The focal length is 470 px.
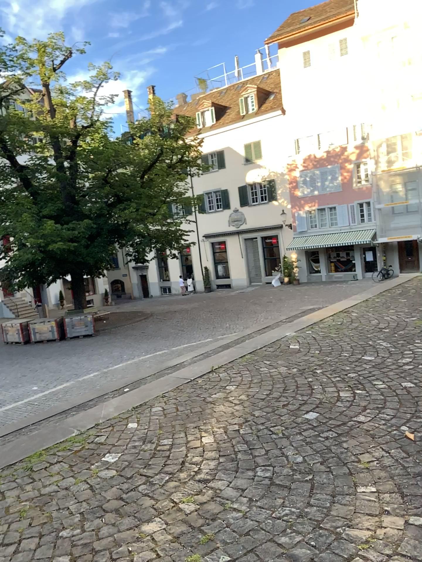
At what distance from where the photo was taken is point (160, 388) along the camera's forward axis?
4258mm

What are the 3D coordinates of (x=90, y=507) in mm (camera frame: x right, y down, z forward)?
(-625, 1212, 2451)

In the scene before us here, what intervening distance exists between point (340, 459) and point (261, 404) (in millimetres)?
1056

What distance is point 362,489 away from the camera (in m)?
2.37

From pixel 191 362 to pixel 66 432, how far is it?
1771mm

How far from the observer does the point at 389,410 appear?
328 cm

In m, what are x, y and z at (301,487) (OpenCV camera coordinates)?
(0.47, 1.10, 2.44)

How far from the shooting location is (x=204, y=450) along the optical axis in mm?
2971

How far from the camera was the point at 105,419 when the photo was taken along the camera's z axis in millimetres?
3656

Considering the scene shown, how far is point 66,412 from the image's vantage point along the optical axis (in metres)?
3.70

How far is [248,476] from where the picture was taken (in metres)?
2.60

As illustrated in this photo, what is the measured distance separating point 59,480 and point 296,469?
4.52ft

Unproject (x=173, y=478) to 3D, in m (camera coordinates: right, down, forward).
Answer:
(-0.21, 1.15, 2.66)

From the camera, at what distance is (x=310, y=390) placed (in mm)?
3854

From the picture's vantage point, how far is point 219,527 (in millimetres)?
2197
